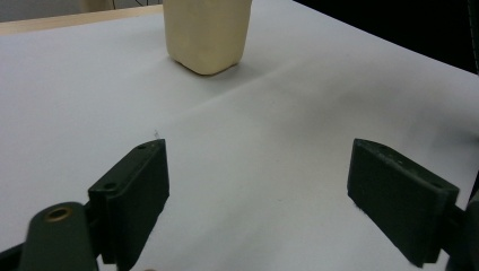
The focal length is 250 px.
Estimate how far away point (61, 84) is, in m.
0.260
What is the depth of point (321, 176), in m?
0.224
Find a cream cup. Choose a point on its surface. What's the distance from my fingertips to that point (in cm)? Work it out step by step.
Where the fingertips would meet: pixel (260, 151), depth ≈ 11.4 cm
Cream cup: pixel (206, 29), depth ≈ 26.2 cm
Ahead = object depth - fingertip depth = 26.2 - 11.4 = 14.8 cm
Right of the fingertips ≈ -4.5 cm
Down from the fingertips ≈ -12.1 cm
Total distance = √(ahead² + right² + down²) = √(14.8² + (-4.5)² + (-12.1)²) = 19.6 cm
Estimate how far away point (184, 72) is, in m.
0.312
